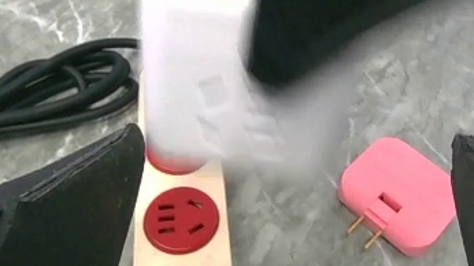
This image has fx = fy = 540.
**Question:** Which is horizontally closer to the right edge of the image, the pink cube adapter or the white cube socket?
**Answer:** the pink cube adapter

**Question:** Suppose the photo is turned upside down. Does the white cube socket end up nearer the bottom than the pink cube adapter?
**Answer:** yes

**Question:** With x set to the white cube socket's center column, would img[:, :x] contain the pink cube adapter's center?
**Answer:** no

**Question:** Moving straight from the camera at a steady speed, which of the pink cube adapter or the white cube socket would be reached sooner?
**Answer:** the white cube socket

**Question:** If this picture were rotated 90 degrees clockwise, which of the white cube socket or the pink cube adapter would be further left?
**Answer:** the pink cube adapter

